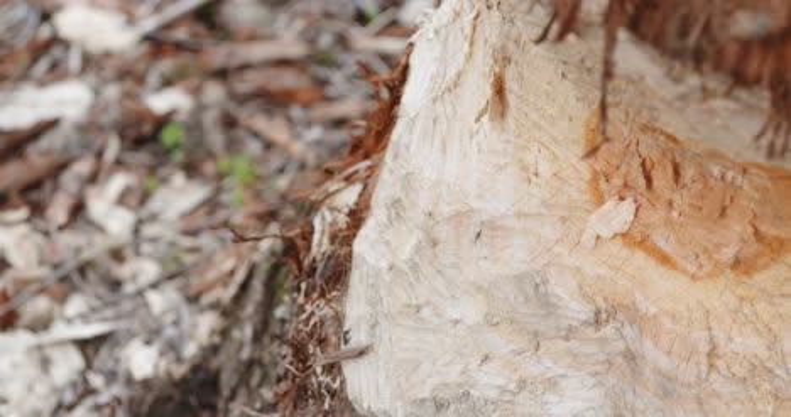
**Could you estimate how far the wood chip seen at <254, 53> is from the camera (inches)?**
34.3 inches

**Camera distance of the green seedling seen at <237, 174> (inches)?**
32.0 inches

**camera distance: the spot at <534, 213> less than the spot at <51, 2>?**
yes

**camera to the spot at <109, 183> distance pls
Use inches.**
31.8 inches

**Say how far the wood chip seen at <254, 53> is from the green seedling seen at <237, 174>. Use inches.**
4.6 inches

**Camera-to-spot at <70, 144> range (inches)?**
32.2 inches

**Find the distance between the spot at <534, 213> and the spot at <51, 2>. Use inches.**
21.7 inches

